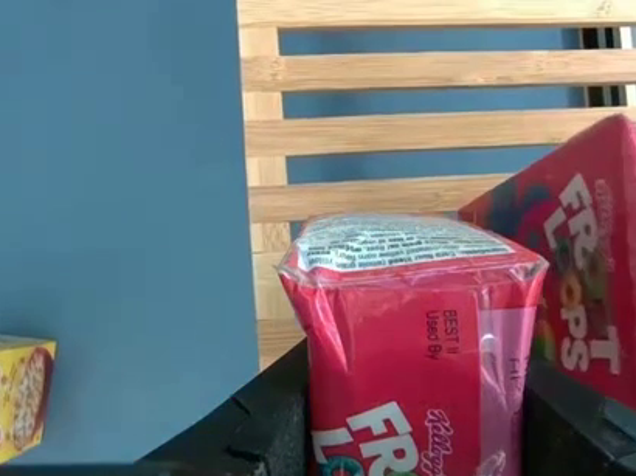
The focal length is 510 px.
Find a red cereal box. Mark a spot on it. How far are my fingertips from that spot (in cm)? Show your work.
Where the fingertips would meet: pixel (414, 358), depth ≈ 10.9 cm
Red cereal box: pixel (416, 289), depth ≈ 8.2 cm
Ahead = object depth - fingertip depth = 8.2 - 10.9 = -2.7 cm
Right of the fingertips ≈ -0.2 cm
Down from the fingertips ≈ -1.6 cm
Distance = sqrt(ahead^2 + right^2 + down^2) = sqrt((-2.7)^2 + (-0.2)^2 + (-1.6)^2) = 3.1 cm
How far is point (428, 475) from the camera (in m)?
0.082
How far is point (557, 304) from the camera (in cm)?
12.3
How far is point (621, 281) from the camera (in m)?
0.098
